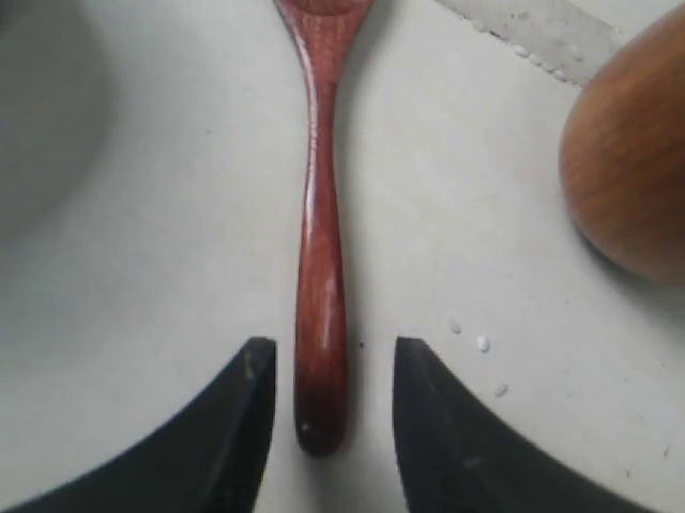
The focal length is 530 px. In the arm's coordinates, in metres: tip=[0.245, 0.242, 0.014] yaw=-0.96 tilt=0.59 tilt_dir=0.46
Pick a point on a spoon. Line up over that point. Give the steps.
Spoon: pixel (322, 26)
Going straight down, the gripper lands at: (330, 372)
Gap right in the image ~ -0.004 m
Gap up in the image ~ 0.106 m
Image right, in the arm's axes = (cos(yaw), sin(yaw)) = (cos(-0.96), sin(-0.96)) = (0.574, -0.819)
Image up, in the arm's axes = (-sin(yaw), cos(yaw)) = (0.819, 0.574)
Move = gap right * image right + gap up * image up = -0.004 * (0.574, -0.819) + 0.106 * (0.819, 0.574) = (0.085, 0.064) m
Goal = tip + move = (0.245, 0.242) + (0.085, 0.064) = (0.330, 0.306) m
Distance to move = sqrt(0.085**2 + 0.064**2) = 0.106 m
Lined up already (within 0.02 m)? 0.106 >= 0.02, so no
